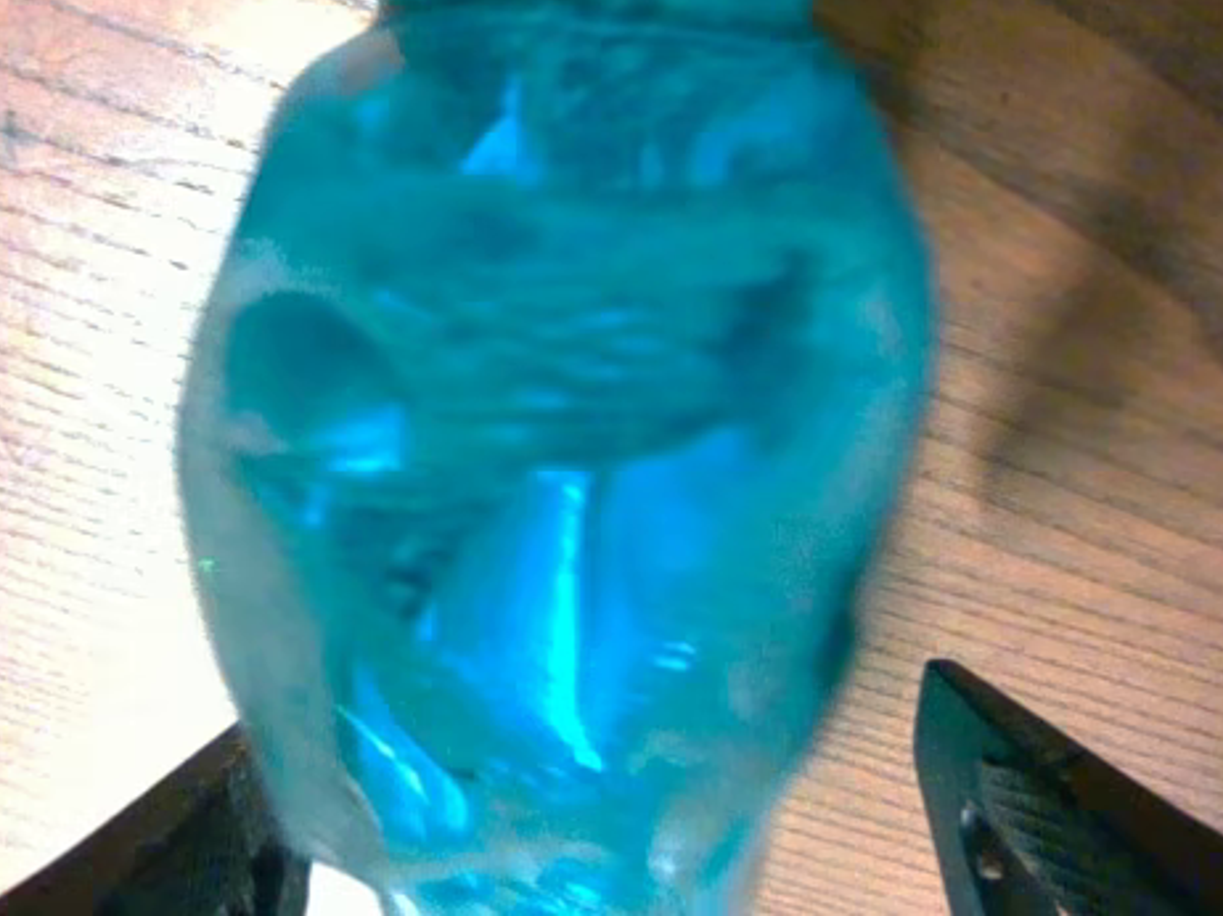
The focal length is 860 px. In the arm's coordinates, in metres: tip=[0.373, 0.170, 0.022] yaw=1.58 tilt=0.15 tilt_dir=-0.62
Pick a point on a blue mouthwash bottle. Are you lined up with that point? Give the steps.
Blue mouthwash bottle: at (562, 358)
Spot straight below the gripper: (613, 566)
Gap right in the picture ≈ -0.003 m
Gap up in the picture ≈ 0.047 m
Picture right, in the arm's axes = (cos(yaw), sin(yaw)) = (cos(1.58), sin(1.58)) = (-0.009, 1.000)
Picture up, in the arm's axes = (-sin(yaw), cos(yaw)) = (-1.000, -0.009)
Move = gap right × picture right + gap up × picture up = -0.003 × (-0.009, 1.000) + 0.047 × (-1.000, -0.009) = (-0.047, -0.003) m
Goal = tip + move = (0.373, 0.170) + (-0.047, -0.003) = (0.326, 0.167) m
Length of the move = √((-0.047)² + (-0.003)²) = 0.047 m
Lined up (within 0.02 m)? 0.047 ≥ 0.02, so no
